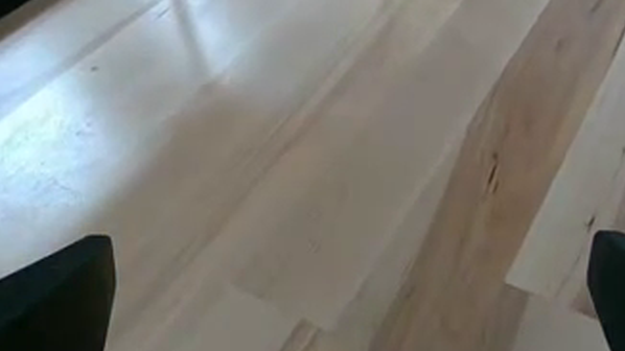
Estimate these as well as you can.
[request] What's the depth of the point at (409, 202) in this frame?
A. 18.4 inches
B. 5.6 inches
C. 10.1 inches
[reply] C
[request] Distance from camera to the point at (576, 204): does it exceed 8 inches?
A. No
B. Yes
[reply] B
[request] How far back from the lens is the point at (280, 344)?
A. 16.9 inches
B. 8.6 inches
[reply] B
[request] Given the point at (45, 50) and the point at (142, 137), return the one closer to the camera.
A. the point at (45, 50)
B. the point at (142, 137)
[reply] B
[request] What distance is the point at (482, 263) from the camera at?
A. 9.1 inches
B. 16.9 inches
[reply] A
